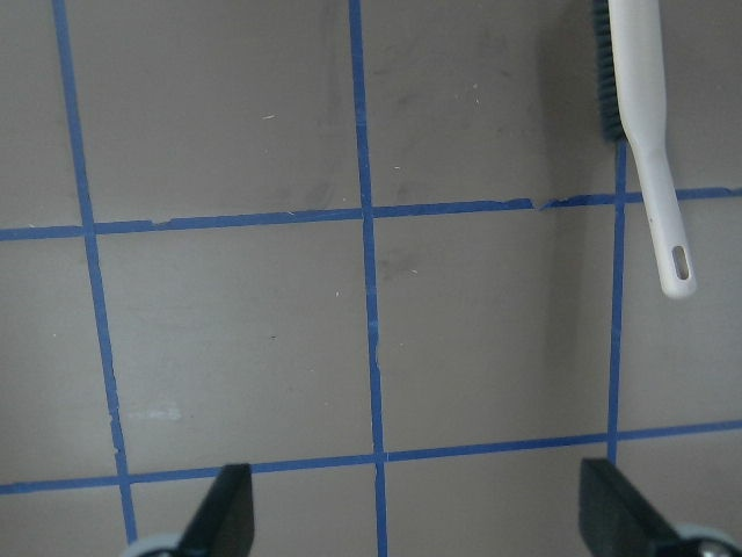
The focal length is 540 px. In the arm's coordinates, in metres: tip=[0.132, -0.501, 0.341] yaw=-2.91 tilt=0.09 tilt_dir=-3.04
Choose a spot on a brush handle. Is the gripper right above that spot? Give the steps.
Brush handle: at (634, 17)
Where the gripper would land: (357, 300)
Gap right in the picture: about 0.221 m
Gap up in the picture: about 0.228 m
Picture right, in the arm's axes = (cos(yaw), sin(yaw)) = (cos(-2.91), sin(-2.91)) = (-0.973, -0.230)
Picture up, in the arm's axes = (-sin(yaw), cos(yaw)) = (0.230, -0.973)
Move = gap right * picture right + gap up * picture up = 0.221 * (-0.973, -0.230) + 0.228 * (0.230, -0.973) = (-0.163, -0.273) m
Goal = tip + move = (0.132, -0.501) + (-0.163, -0.273) = (-0.031, -0.774) m
Length of the move = sqrt((-0.163)^2 + (-0.273)^2) = 0.318 m
Lined up (within 0.02 m)? 0.318 >= 0.02, so no
